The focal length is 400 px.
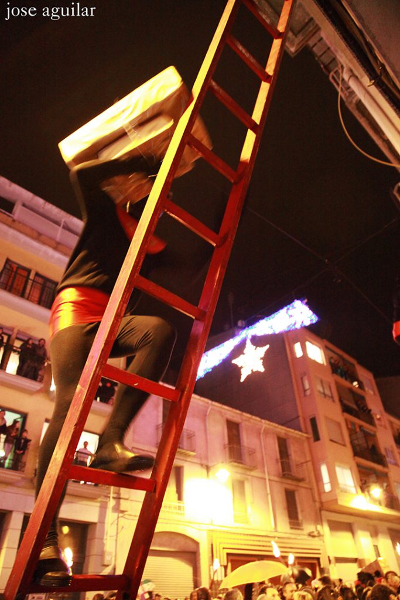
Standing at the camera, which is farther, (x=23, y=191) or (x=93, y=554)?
(x=23, y=191)

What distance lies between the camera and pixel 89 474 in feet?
5.44

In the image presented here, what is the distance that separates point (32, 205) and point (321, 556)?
66.6 ft

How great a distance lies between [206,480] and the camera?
16.3 m

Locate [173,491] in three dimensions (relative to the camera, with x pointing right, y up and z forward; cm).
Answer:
(-104, -741, 1528)

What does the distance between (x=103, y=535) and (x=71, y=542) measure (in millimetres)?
974

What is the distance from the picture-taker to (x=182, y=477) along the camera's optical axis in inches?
611

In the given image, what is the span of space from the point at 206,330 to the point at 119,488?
13142mm

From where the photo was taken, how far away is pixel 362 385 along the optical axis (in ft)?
92.4

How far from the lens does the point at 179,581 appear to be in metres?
13.7

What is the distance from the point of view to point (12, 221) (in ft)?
46.7

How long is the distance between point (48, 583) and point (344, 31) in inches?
211

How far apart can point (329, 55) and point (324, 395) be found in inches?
830

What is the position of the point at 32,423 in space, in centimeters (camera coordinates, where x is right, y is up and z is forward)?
(-518, -381, 1223)

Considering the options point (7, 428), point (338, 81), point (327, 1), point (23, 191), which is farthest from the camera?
point (23, 191)

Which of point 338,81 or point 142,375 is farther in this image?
point 338,81

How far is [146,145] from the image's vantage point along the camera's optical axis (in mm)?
2418

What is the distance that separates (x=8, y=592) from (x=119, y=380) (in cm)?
86

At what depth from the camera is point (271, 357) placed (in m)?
25.0

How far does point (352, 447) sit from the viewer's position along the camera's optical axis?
2336 cm

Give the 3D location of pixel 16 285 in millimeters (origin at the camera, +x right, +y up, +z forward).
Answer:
(-6375, 518, 13711)

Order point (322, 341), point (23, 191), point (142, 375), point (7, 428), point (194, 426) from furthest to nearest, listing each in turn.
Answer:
point (322, 341), point (194, 426), point (23, 191), point (7, 428), point (142, 375)

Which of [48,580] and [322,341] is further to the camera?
[322,341]
